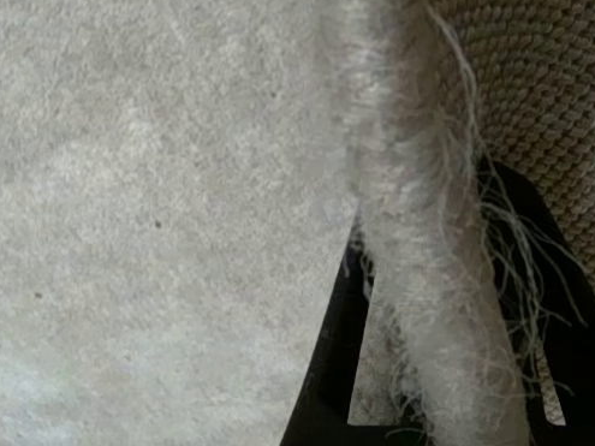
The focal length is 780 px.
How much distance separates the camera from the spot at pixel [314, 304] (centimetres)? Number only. 36.7
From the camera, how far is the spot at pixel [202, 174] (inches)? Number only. 13.3
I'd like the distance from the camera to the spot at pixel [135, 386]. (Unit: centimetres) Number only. 46.9
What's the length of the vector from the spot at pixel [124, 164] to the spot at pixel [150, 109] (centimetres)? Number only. 3.7
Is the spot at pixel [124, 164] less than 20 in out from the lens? Yes.
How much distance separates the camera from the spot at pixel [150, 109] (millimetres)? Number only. 324
